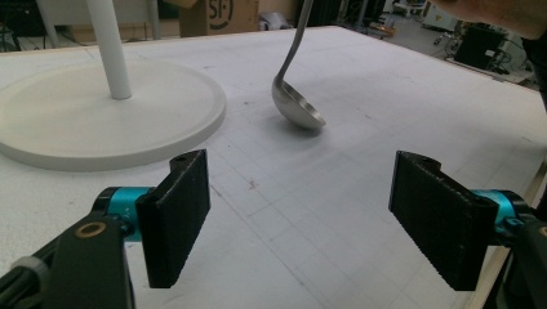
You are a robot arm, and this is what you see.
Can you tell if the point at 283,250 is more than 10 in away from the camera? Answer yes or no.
no
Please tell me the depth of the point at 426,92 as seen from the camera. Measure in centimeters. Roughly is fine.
43 cm
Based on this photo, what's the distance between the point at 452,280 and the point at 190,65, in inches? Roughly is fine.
16 in
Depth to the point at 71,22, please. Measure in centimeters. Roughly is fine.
157 cm
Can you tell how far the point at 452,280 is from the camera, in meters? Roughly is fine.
0.07 m
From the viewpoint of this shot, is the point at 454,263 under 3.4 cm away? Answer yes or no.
no
